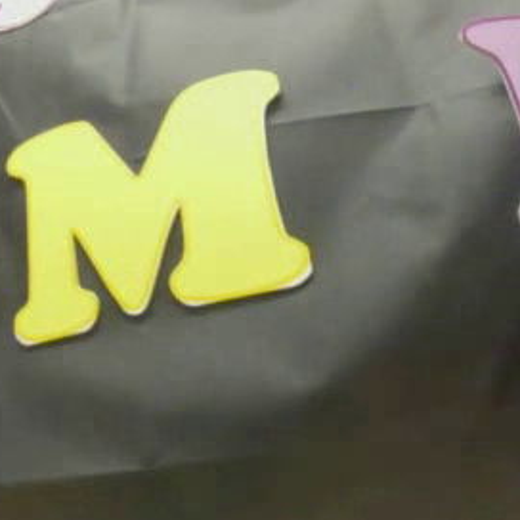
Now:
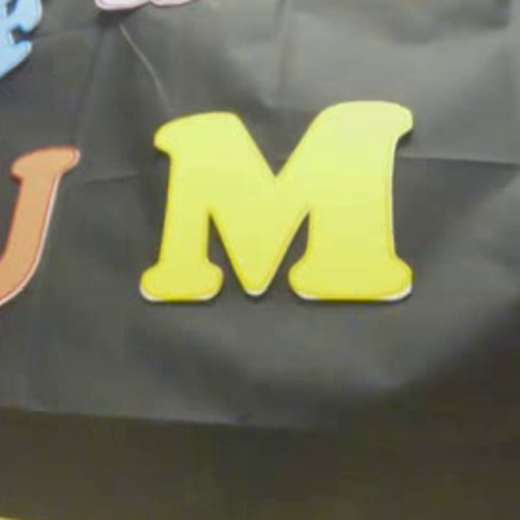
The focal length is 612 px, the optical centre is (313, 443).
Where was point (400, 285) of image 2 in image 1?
[299, 267]
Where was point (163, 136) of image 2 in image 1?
[15, 161]
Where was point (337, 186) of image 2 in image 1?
[206, 171]
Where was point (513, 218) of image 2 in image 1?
[415, 166]
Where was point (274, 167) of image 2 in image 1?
[134, 166]
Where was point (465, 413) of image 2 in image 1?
[410, 405]
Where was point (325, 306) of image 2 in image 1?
[218, 310]
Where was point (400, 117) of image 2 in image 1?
[264, 82]
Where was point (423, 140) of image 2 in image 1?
[295, 102]
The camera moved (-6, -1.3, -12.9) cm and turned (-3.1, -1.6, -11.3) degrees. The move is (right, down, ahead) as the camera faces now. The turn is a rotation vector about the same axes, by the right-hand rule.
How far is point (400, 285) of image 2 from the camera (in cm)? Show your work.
In image 1: (299, 267)
Lens distortion: too large to triangulate
Depth by eye ≈ 70.3 cm
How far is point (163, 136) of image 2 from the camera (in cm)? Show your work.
In image 1: (15, 161)
Lens distortion: too large to triangulate
Depth by eye ≈ 76.8 cm
